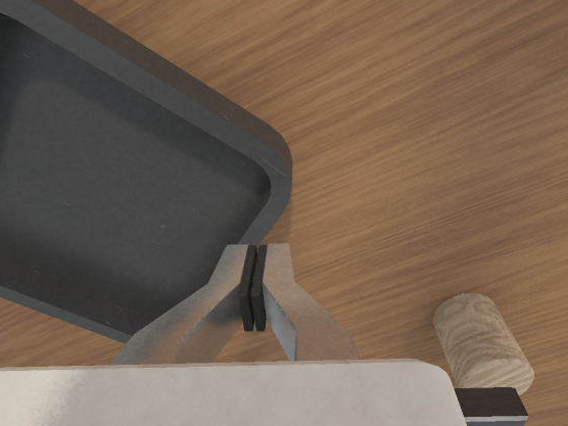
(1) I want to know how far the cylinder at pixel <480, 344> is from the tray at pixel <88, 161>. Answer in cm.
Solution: around 17.5 centimetres
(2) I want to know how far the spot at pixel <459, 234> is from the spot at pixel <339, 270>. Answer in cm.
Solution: around 5.6 centimetres
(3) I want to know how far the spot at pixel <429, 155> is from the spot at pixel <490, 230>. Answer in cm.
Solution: around 4.9 centimetres
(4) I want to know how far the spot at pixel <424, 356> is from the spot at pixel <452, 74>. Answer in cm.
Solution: around 15.2 centimetres
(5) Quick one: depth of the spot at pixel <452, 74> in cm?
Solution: around 12.7 centimetres
